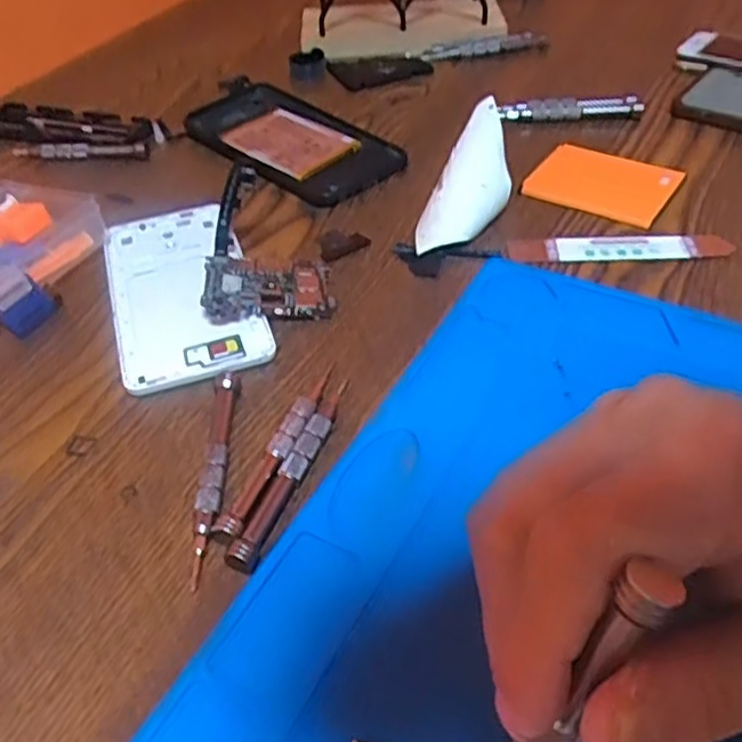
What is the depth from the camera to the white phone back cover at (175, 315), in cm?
39.8
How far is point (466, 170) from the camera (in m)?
0.414
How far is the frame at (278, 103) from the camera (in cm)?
51.1
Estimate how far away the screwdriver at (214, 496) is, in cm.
30.6
